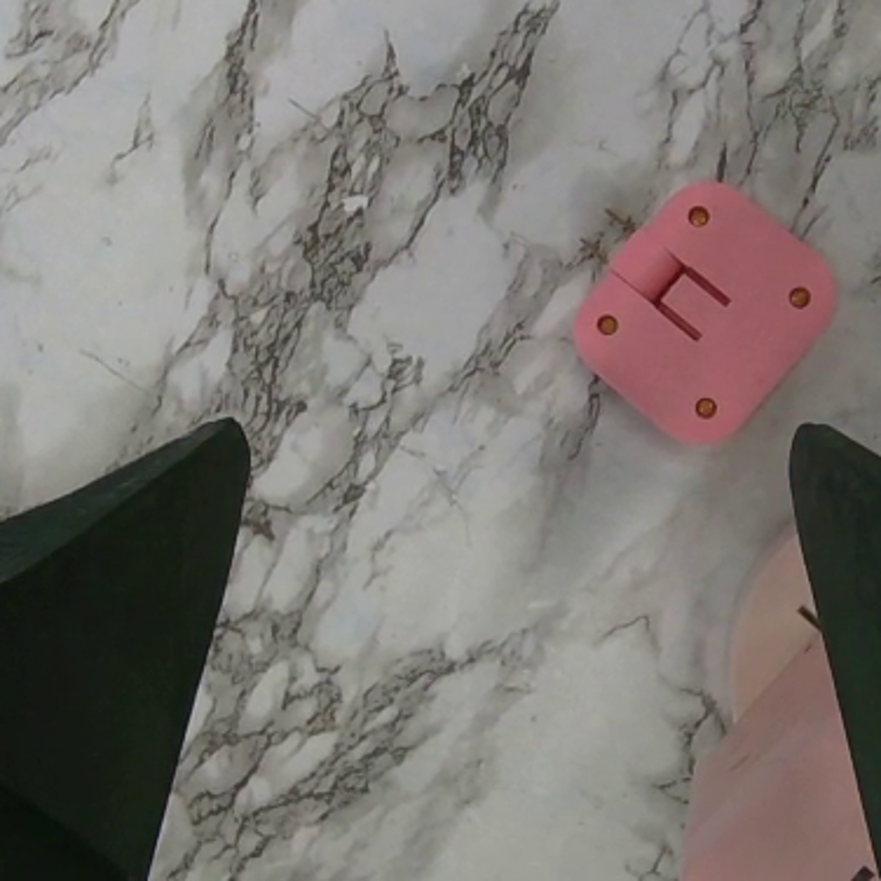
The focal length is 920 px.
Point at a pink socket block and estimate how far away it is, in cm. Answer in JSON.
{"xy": [715, 301], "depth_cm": 25.7}
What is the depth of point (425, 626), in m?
0.282
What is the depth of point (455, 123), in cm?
29.8
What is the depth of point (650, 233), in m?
0.263
